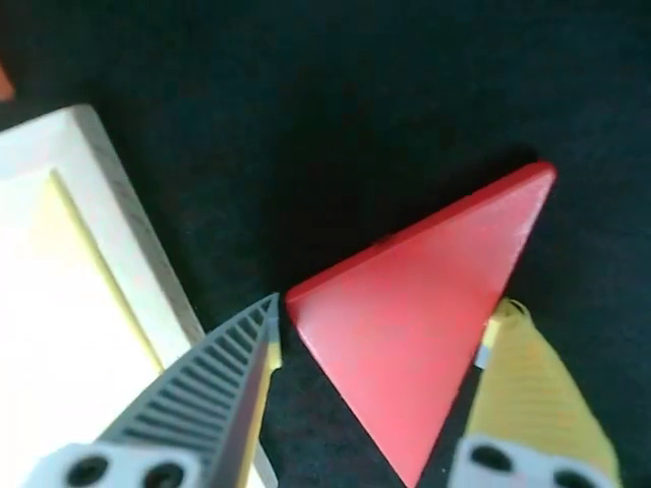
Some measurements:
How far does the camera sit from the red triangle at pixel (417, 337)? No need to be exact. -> 5 in.
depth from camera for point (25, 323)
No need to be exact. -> 5 in.
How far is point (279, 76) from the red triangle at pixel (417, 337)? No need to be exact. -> 3 in.
